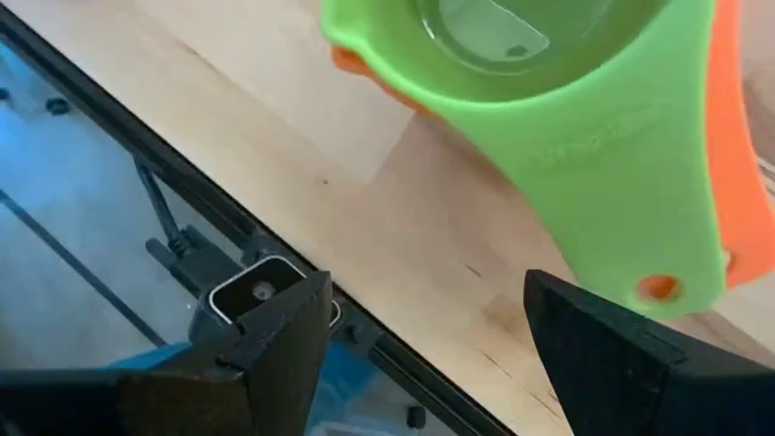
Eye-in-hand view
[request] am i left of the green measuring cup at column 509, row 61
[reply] yes
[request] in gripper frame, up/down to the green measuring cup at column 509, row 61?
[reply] Measured in the wrist cam image, the green measuring cup at column 509, row 61's vertical distance from the end effector's aim line is 59 millimetres up.
